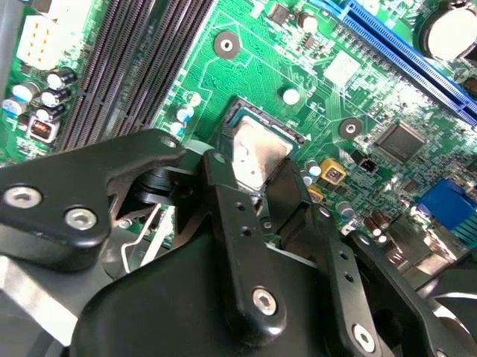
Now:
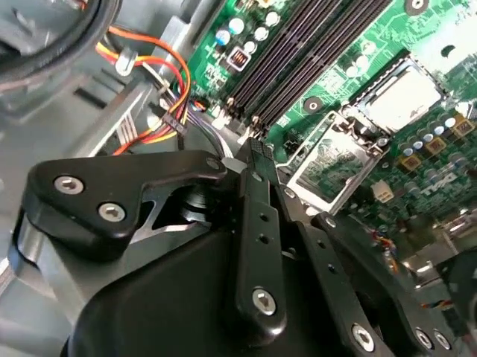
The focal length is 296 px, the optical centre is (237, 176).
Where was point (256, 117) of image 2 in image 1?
hidden
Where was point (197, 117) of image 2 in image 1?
hidden
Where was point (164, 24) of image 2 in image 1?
out of view
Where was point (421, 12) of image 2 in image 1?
[235, 54]
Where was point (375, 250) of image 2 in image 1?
hidden
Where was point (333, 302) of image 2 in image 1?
on the gripper
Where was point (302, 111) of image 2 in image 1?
hidden
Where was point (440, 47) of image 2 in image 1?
[274, 88]
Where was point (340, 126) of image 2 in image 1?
hidden
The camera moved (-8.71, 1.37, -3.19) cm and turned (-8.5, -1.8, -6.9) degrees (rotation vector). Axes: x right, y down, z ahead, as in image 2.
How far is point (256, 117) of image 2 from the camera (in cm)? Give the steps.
In image 1: hidden, so can't triangulate
Estimated depth ~ 19.7 cm
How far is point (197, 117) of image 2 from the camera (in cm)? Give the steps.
In image 1: hidden, so can't triangulate
Estimated depth ~ 19.9 cm
